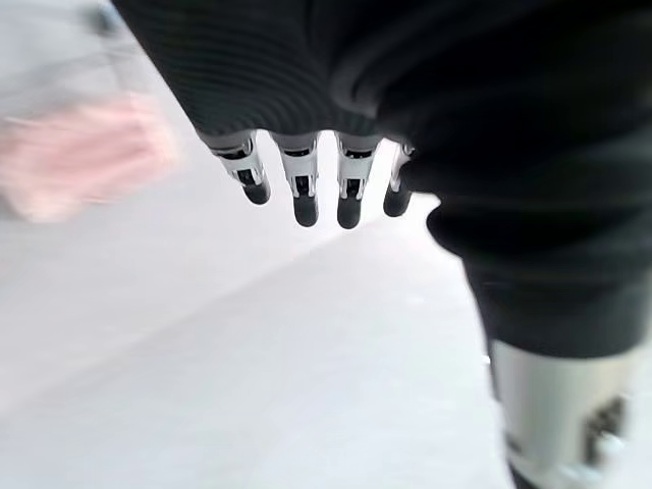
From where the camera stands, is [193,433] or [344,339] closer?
[193,433]

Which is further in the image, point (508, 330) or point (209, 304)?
point (209, 304)

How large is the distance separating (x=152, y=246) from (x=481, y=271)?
720 mm

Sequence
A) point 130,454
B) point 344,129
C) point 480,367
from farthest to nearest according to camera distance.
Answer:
1. point 480,367
2. point 130,454
3. point 344,129

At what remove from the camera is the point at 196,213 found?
686 mm

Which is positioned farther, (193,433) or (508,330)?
(193,433)

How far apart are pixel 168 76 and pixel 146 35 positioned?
1.2 centimetres

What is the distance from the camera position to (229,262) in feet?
2.565

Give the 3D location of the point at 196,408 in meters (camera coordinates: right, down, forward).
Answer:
(-0.288, 0.304, 0.674)

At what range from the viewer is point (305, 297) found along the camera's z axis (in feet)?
2.701

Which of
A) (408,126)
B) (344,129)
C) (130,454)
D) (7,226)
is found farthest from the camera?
(130,454)

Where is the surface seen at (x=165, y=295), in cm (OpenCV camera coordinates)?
(-37.8, 7.4, 72.2)

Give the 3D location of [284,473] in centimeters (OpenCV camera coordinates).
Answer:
(-9.7, 41.7, 63.8)

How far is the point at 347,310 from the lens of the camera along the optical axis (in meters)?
0.815

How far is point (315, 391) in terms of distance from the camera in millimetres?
714

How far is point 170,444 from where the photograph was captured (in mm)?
636

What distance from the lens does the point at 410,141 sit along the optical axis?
0.069 m

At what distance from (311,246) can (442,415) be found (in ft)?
1.737

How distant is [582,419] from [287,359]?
699 millimetres

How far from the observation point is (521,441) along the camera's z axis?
11.0 cm

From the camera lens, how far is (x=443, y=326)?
81.2 centimetres

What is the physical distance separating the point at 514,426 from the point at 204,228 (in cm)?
70.9

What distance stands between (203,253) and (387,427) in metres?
0.563
